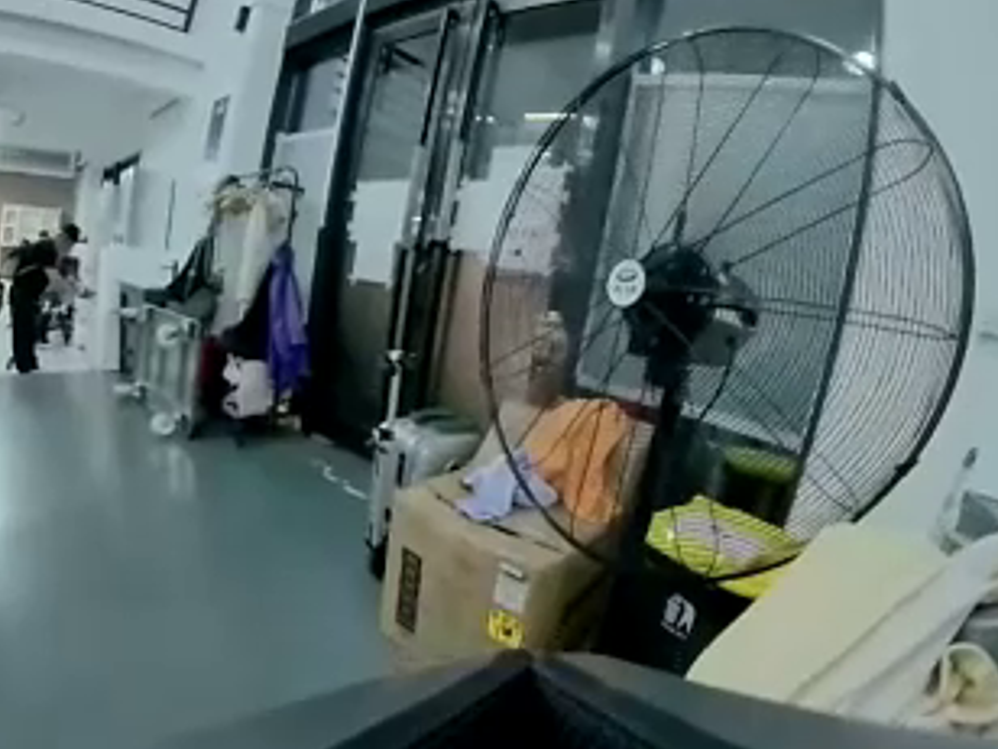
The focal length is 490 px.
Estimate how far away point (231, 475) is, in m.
2.142
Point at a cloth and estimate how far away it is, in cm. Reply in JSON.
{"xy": [578, 445], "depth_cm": 135.3}
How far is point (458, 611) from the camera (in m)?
1.150
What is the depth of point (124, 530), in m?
1.512
